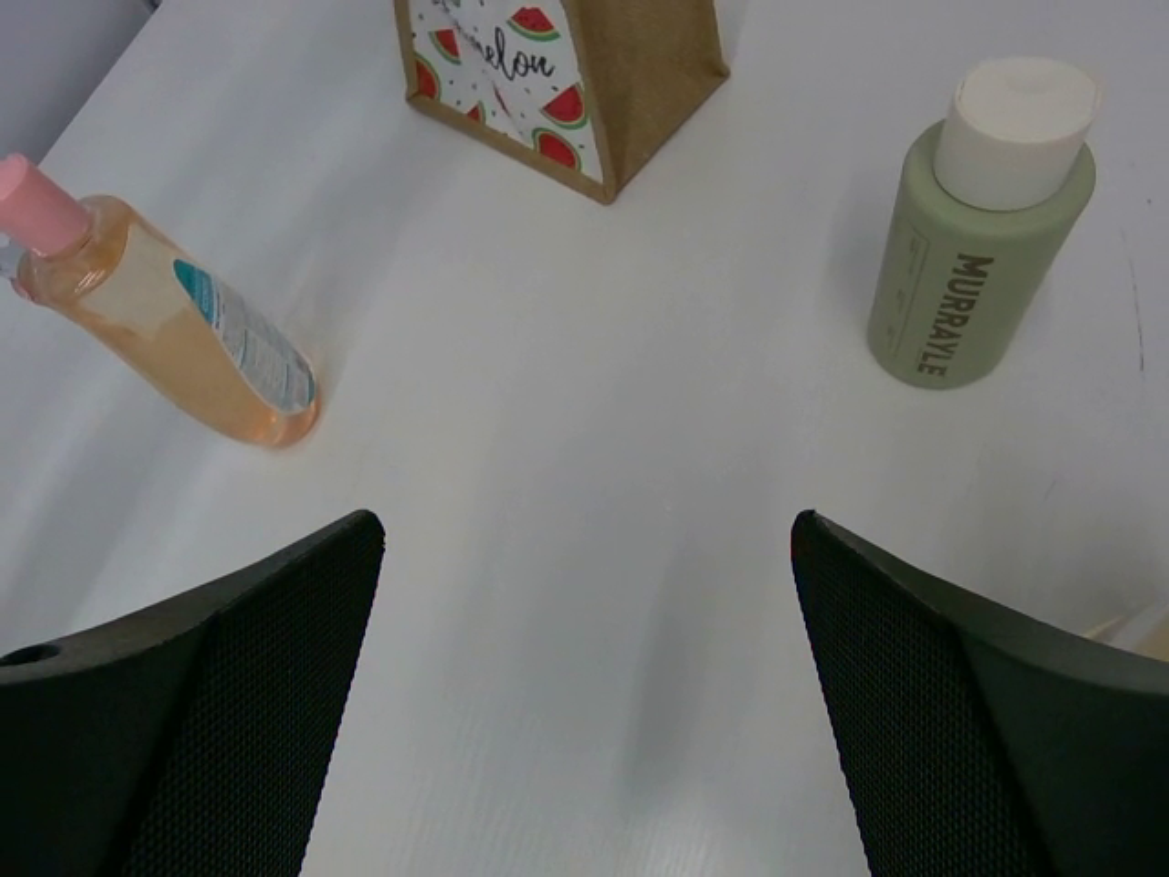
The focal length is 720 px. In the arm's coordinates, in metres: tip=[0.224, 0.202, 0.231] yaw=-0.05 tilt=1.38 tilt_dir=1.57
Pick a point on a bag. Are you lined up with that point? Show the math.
Bag: at (638, 75)
Where the gripper would land if it went straight down: (712, 688)
Gap right in the image ≈ -0.007 m
Gap up in the image ≈ 0.342 m
Image right, in the arm's axes = (cos(yaw), sin(yaw)) = (cos(-0.05), sin(-0.05)) = (0.999, -0.050)
Image up, in the arm's axes = (-sin(yaw), cos(yaw)) = (0.050, 0.999)
Move = gap right × image right + gap up × image up = -0.007 × (0.999, -0.050) + 0.342 × (0.050, 0.999) = (0.010, 0.342) m
Target = tip + move = (0.224, 0.202) + (0.010, 0.342) = (0.234, 0.544) m
Length of the move = √(0.010² + 0.342²) = 0.342 m
Lined up (within 0.02 m)? 0.342 ≥ 0.02, so no
